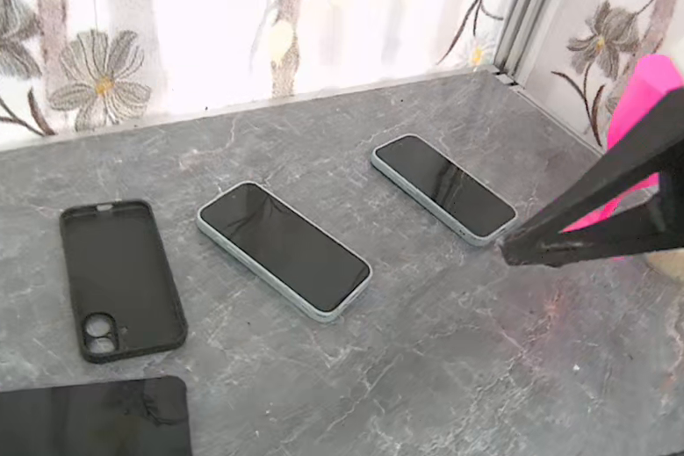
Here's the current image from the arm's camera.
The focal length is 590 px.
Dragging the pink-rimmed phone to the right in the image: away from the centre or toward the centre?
Toward the centre
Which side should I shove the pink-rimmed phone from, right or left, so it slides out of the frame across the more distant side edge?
Left
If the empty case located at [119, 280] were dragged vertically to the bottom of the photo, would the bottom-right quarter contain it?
No
